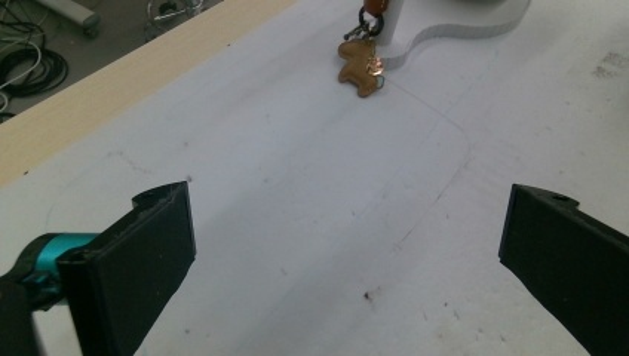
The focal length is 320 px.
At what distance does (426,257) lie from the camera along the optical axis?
22.6 centimetres

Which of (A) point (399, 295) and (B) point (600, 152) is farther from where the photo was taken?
(B) point (600, 152)

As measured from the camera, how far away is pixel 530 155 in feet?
0.89

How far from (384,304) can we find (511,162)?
162 mm

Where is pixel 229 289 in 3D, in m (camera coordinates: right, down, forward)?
(-0.056, 0.073, 0.210)

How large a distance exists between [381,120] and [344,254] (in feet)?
0.40

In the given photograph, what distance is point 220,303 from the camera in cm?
20.6

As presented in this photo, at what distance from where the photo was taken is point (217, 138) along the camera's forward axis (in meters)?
0.26

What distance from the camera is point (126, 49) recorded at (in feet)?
3.84

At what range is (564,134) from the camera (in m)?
0.28

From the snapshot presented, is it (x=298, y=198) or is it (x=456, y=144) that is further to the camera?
(x=456, y=144)

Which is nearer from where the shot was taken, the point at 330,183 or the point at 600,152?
the point at 330,183

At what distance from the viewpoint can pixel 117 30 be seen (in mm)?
1219

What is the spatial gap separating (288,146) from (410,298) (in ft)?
0.48

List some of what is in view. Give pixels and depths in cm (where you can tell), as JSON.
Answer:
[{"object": "brown keyring", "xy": [359, 66]}, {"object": "post", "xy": [393, 15], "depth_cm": 28.2}]

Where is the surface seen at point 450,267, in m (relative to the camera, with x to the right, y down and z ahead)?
(0.094, 0.062, 0.223)

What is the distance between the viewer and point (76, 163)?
9.73 inches
